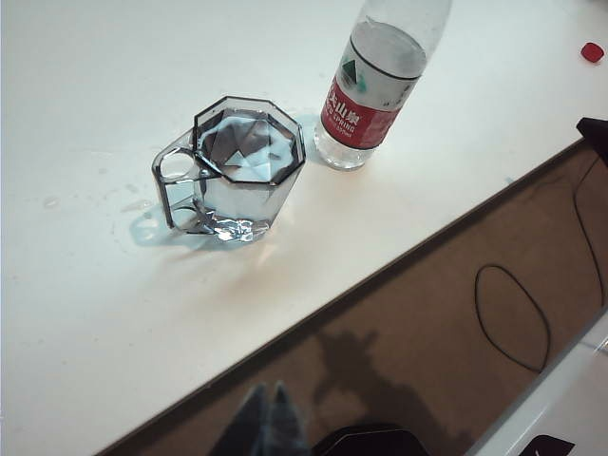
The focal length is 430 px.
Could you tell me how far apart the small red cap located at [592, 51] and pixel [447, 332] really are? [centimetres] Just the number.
68.5
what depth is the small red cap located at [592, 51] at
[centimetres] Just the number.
70.5
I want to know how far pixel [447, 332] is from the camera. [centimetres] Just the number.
109.6
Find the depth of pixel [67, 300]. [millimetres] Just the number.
320
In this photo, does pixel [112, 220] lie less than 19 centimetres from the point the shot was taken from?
No.
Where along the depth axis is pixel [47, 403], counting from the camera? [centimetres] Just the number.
28.6
